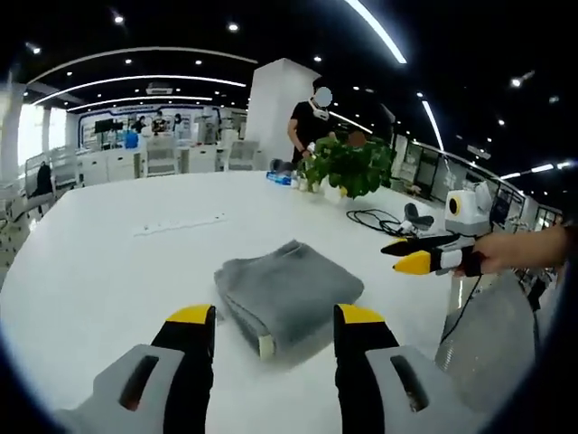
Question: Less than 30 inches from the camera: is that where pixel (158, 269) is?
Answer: Yes.

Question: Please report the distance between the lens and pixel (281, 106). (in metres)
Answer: Approx. 2.947 metres.

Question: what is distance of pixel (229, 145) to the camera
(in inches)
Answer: Approx. 101.0 inches.

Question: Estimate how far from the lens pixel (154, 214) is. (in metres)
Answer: Approx. 0.469 metres.

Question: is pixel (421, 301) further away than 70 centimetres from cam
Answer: No.

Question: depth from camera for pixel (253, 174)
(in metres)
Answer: Approx. 1.090 metres.

